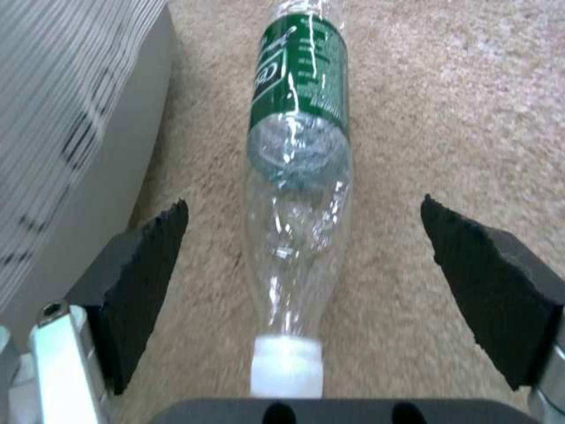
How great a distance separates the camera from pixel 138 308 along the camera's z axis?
0.08 meters

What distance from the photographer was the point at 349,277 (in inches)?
6.24

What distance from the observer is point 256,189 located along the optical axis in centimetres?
14.2

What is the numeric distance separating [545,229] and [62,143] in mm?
239

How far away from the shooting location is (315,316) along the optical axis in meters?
0.13

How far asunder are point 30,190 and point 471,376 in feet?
0.65

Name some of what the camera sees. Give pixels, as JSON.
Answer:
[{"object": "clear bottle", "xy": [298, 177]}]

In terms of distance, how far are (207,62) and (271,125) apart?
15.8 centimetres

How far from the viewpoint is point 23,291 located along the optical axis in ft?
0.37

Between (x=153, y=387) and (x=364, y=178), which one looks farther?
(x=364, y=178)

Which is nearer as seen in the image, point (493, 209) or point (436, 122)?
point (493, 209)

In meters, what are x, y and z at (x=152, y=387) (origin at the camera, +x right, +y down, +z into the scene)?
(-0.070, 0.071, 0.153)

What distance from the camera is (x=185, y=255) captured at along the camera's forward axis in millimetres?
185

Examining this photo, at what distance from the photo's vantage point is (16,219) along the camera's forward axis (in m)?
0.11

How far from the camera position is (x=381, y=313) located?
0.15 m

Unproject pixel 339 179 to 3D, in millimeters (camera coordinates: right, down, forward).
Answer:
(28, -12, 140)

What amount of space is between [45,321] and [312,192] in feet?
0.33

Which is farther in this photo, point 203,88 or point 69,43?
point 203,88
